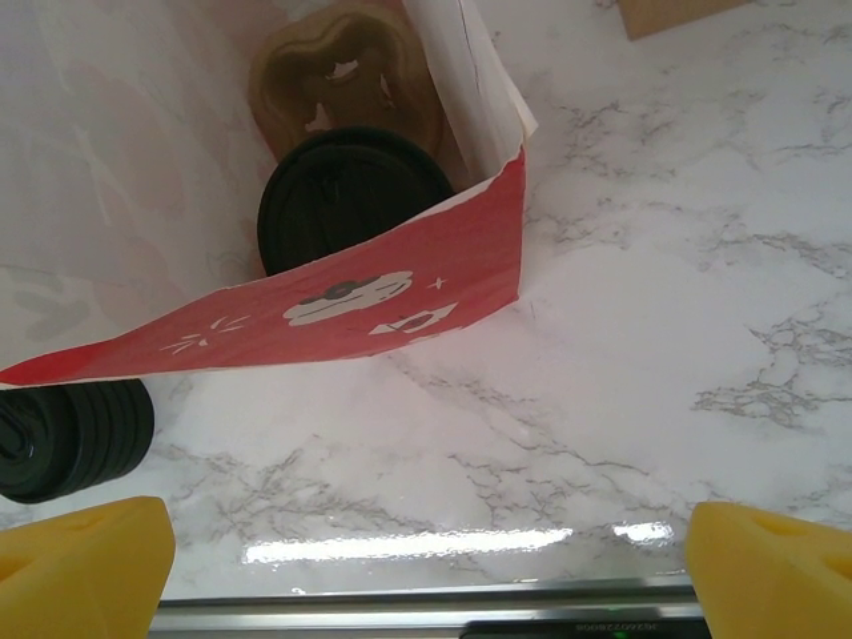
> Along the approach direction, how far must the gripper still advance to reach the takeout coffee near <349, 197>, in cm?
14.6 cm
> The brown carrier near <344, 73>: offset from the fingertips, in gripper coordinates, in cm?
left by 5.6 cm, up by 7.8 cm, forward by 30.0 cm
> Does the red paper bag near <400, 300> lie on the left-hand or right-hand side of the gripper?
left
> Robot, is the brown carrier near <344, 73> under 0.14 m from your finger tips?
no
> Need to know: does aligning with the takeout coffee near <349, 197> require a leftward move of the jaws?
yes
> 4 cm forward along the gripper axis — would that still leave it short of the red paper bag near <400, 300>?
yes
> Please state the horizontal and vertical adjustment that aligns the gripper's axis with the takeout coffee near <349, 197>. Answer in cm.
left by 3.3 cm, up by 2.9 cm
